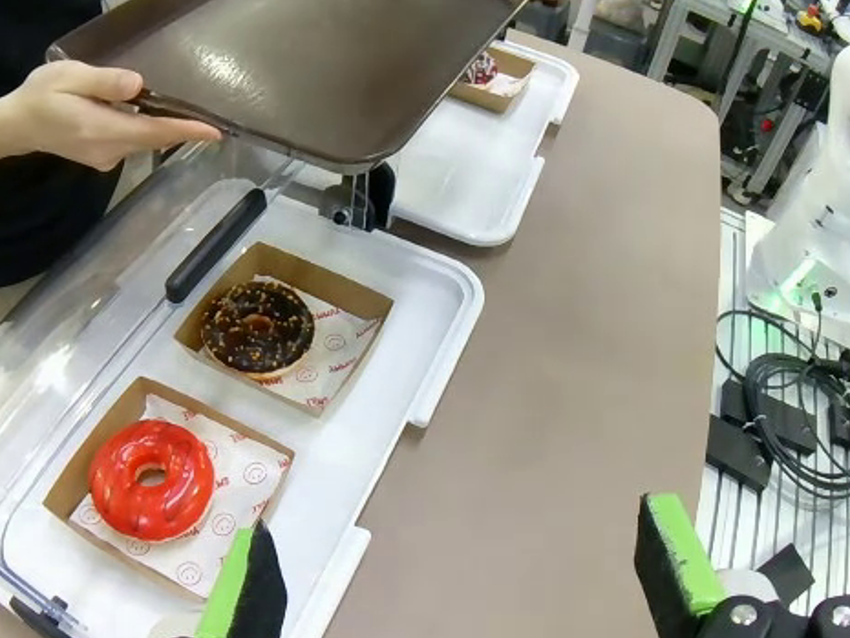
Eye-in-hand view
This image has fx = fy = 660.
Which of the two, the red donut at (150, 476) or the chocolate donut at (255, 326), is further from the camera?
Farther: the chocolate donut

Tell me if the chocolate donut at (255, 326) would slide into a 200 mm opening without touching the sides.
yes

